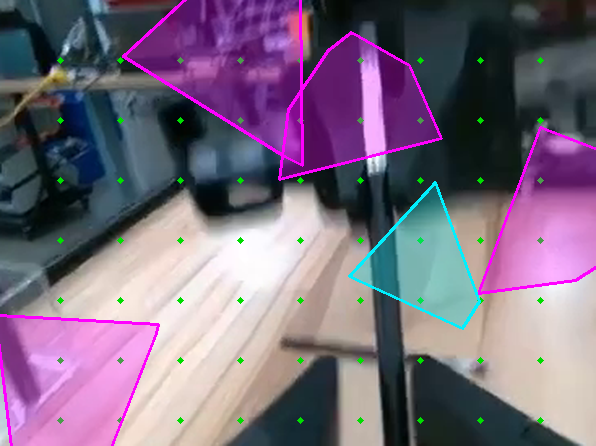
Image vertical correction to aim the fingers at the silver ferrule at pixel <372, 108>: up
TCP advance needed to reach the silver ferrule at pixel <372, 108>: 5.7 cm
